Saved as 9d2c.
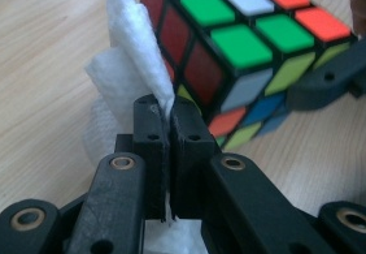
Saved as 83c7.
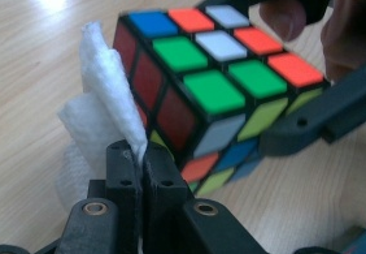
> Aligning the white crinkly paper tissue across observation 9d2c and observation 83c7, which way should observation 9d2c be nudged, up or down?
down
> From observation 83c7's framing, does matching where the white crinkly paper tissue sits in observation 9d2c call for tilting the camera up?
no
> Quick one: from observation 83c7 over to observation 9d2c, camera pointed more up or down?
down
